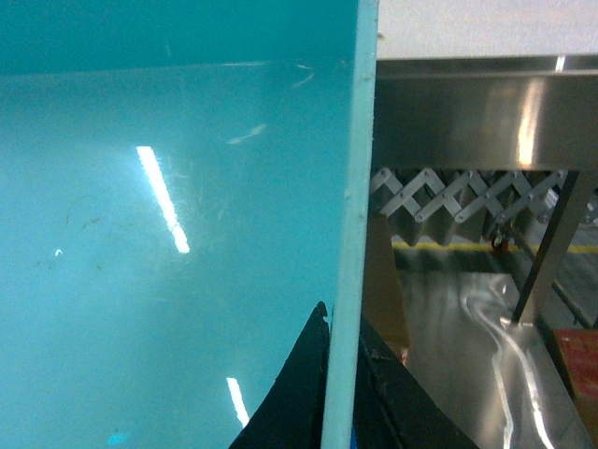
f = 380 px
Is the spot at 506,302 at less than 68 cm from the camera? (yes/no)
no
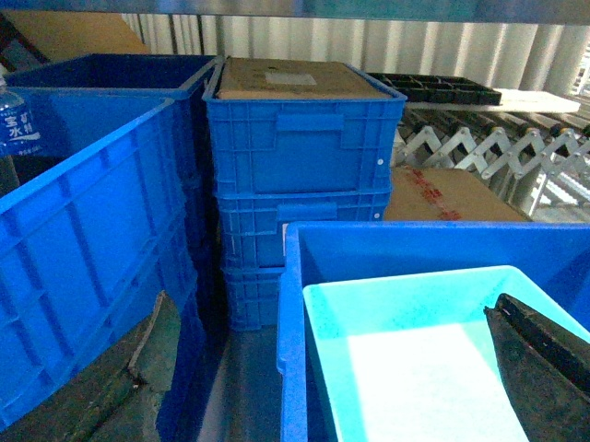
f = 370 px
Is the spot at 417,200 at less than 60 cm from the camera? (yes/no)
no
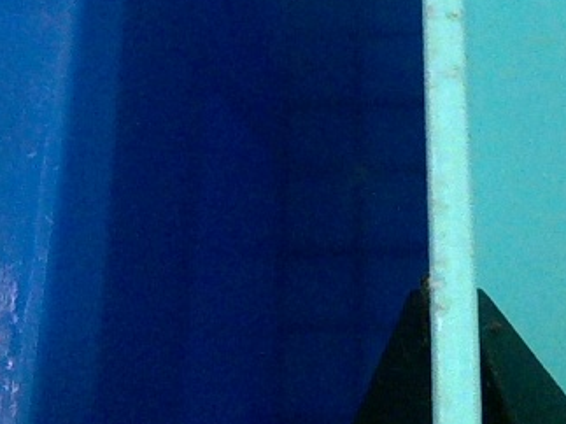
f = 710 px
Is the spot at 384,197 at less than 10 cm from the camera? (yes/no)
no
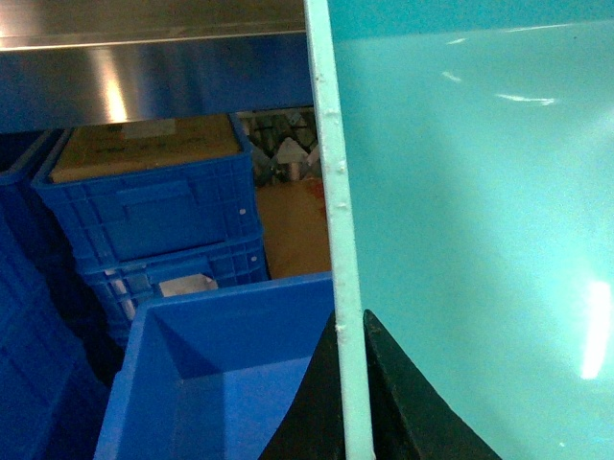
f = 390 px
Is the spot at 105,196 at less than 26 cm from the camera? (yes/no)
no
